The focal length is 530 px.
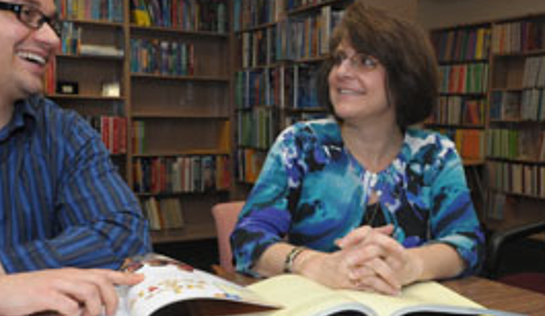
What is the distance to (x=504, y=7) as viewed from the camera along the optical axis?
21.5 ft

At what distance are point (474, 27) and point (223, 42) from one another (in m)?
2.90

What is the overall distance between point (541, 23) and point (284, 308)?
568 centimetres

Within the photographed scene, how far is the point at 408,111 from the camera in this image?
1646 millimetres

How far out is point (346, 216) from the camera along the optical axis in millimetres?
1508

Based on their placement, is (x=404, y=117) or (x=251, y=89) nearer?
(x=404, y=117)

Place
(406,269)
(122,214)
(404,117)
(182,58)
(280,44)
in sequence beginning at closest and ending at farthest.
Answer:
(406,269) < (122,214) < (404,117) < (280,44) < (182,58)

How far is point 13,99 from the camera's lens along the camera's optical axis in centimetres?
134

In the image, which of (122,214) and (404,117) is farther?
(404,117)

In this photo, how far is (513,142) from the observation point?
18.4 feet

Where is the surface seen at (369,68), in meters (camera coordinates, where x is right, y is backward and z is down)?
(0.30, -1.60, -0.27)

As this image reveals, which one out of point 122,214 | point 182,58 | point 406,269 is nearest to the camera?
point 406,269

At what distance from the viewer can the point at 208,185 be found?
17.9ft

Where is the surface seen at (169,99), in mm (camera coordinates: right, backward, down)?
(-994, -5516, -582)

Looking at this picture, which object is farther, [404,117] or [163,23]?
[163,23]

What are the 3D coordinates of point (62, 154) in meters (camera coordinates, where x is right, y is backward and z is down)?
(-0.51, -1.39, -0.01)

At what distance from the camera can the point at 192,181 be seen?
539 centimetres

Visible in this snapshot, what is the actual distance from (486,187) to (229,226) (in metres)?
4.95

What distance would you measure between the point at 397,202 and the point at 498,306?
23.0 inches

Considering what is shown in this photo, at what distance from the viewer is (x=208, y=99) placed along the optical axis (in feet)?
18.6

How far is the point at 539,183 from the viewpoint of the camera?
5.31 meters

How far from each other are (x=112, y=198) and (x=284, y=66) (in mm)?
3316

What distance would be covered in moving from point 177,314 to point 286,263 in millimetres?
335
